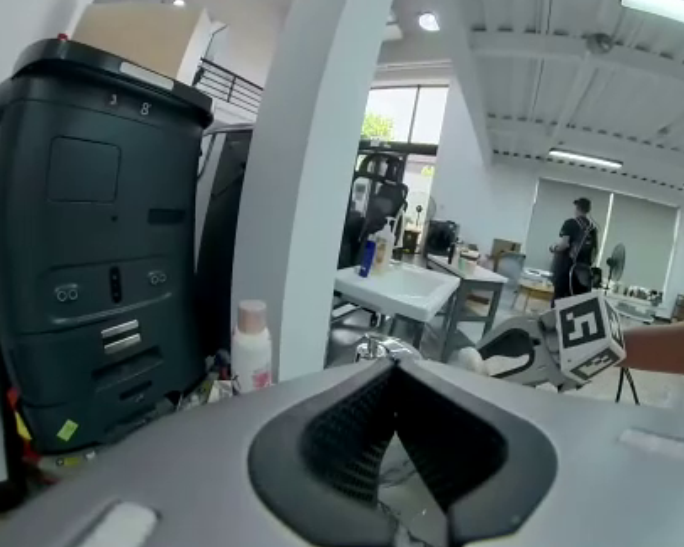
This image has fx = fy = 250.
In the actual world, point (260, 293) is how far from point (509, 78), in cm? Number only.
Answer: 307.0
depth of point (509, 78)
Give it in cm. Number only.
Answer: 182.5
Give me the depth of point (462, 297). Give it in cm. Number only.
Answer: 166.6
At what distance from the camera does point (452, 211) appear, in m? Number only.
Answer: 4.641
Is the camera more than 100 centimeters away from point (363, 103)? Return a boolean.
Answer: False
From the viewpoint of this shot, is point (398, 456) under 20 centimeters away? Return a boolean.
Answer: False
